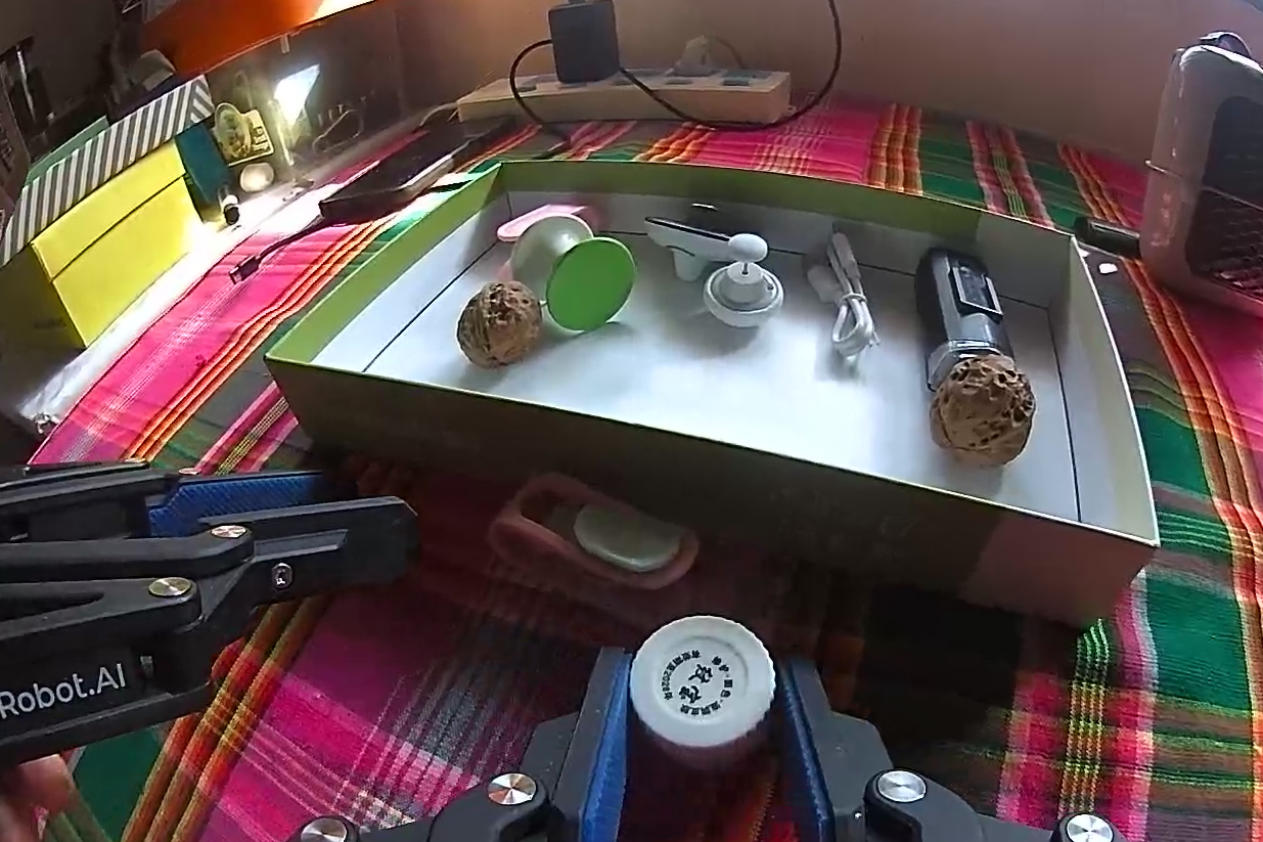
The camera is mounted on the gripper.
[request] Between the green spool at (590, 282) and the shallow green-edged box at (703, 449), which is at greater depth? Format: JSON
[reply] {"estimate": "green spool"}
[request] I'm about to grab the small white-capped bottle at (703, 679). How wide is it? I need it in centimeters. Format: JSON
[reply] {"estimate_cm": 2.6}
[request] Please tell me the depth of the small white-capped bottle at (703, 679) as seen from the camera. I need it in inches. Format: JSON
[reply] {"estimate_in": 4.3}
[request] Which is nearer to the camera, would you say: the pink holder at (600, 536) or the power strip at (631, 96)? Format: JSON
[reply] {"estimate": "pink holder"}
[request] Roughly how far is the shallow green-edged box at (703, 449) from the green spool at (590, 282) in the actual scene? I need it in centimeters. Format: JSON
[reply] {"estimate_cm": 10.0}
